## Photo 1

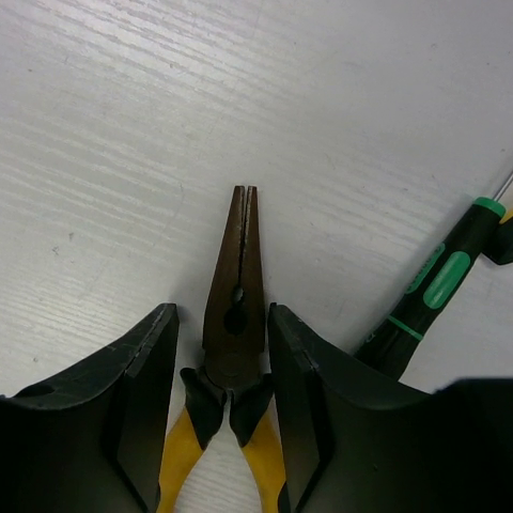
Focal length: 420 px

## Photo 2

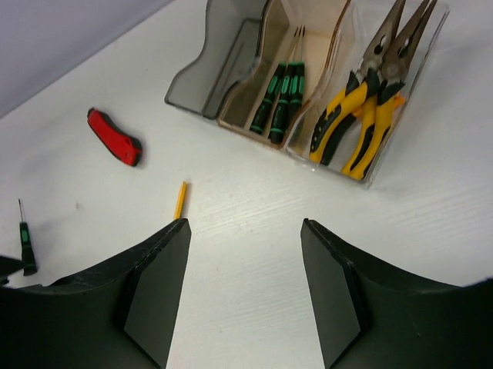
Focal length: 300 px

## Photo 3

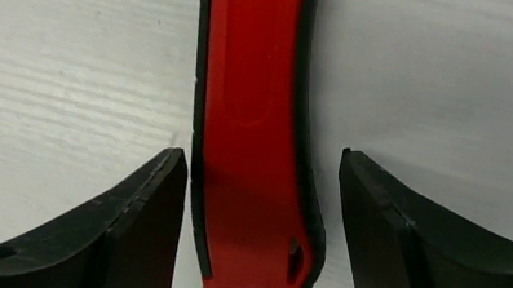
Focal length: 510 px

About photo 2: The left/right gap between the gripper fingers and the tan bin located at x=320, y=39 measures three inches to the right.
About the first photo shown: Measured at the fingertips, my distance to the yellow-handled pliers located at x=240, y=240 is one inch.
